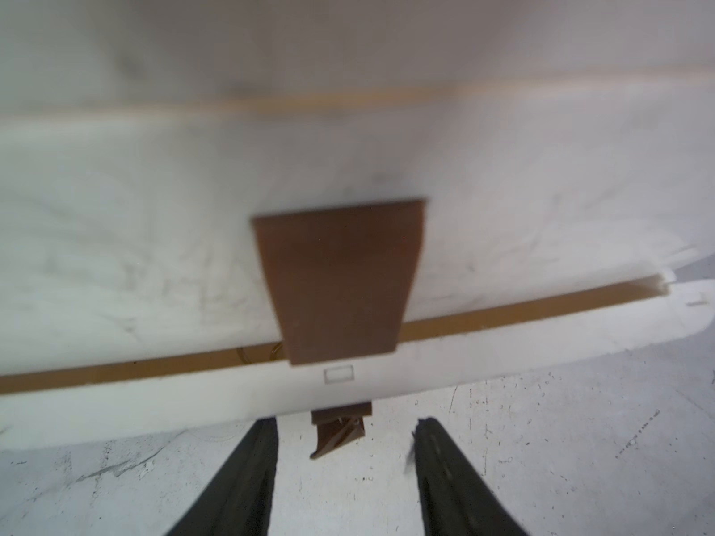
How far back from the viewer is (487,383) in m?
0.24

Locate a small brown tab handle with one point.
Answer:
(339, 432)

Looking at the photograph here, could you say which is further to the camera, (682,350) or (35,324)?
(682,350)

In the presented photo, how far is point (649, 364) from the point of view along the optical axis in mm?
252

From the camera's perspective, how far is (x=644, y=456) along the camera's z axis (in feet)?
0.74

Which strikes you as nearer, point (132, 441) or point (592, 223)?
point (592, 223)

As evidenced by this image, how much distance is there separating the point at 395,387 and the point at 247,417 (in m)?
0.05

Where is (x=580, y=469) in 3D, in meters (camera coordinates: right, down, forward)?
(0.159, 0.134, 0.219)

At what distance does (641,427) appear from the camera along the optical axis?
233 mm

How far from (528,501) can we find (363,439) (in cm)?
11.9

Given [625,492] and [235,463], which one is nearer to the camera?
[235,463]

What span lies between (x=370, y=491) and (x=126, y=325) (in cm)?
19.5

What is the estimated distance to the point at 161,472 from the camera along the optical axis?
20.1 centimetres

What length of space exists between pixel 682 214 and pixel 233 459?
115 millimetres

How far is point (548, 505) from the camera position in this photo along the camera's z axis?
0.688 feet

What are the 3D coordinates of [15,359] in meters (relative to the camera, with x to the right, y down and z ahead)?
(-0.089, 0.022, 0.077)

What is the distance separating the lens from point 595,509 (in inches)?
8.31

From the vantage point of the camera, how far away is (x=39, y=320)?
0.07m
